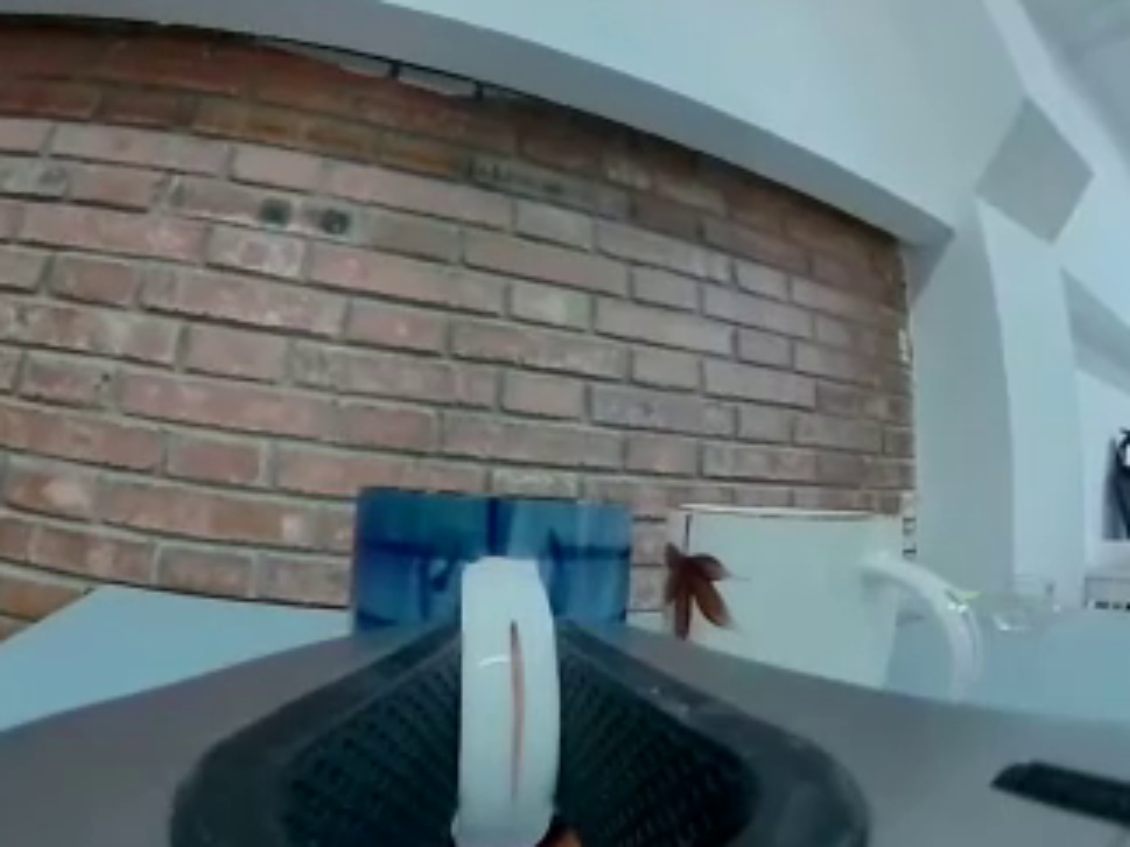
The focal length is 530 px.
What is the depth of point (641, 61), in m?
0.607
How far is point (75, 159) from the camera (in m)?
0.515
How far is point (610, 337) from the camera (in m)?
0.677
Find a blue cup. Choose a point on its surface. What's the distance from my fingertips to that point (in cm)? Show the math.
Where the fingertips would meet: pixel (527, 612), depth ≈ 11.0 cm
Blue cup: pixel (418, 540), depth ≈ 11.9 cm
Forward = object depth - fingertip depth = 11.9 - 11.0 = 0.9 cm
Right of the fingertips ≈ -2.5 cm
Down from the fingertips ≈ -1.3 cm
Straight-line distance = √(forward² + right² + down²) = √(0.9² + (-2.5)² + (-1.3)²) = 3.0 cm
